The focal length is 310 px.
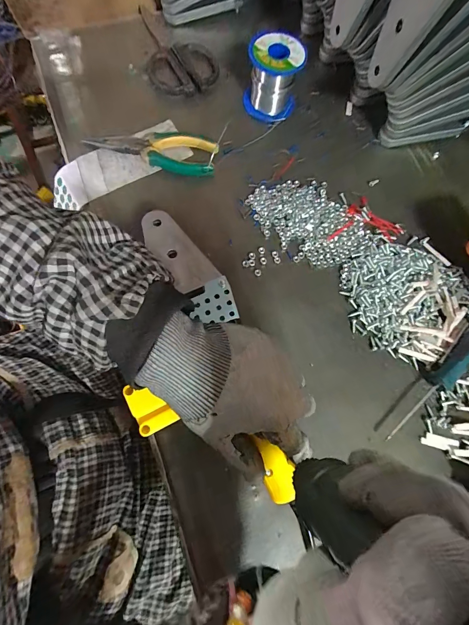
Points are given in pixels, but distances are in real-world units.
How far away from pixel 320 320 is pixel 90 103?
1.354 ft

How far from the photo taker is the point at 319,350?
0.315m

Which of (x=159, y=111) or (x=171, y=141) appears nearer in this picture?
(x=171, y=141)

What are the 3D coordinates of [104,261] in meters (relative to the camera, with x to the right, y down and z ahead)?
(-0.094, -0.037, 0.227)

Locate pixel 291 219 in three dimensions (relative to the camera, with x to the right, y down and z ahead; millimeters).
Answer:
(64, -105, 350)

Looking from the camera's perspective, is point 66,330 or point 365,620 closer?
point 365,620

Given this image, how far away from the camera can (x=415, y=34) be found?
262 mm

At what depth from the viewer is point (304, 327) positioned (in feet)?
1.051

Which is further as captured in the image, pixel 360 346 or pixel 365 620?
pixel 360 346

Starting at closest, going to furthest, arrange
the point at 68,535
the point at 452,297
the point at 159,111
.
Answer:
the point at 68,535, the point at 452,297, the point at 159,111

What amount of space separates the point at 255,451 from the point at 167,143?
13.58 inches

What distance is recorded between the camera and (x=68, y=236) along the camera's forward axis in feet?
0.658

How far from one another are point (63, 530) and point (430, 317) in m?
0.416

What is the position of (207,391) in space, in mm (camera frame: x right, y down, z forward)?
(-18, 52, 206)

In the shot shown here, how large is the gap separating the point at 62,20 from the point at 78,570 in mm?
660

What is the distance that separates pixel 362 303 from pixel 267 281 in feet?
0.336

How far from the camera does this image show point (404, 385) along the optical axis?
312 millimetres

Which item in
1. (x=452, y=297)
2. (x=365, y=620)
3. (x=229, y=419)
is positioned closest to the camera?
(x=365, y=620)

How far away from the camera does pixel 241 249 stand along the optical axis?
33.7 centimetres

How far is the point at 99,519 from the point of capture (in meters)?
0.329

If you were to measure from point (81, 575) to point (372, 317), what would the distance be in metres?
0.395

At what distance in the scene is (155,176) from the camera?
365 mm

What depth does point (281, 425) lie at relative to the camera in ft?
0.718
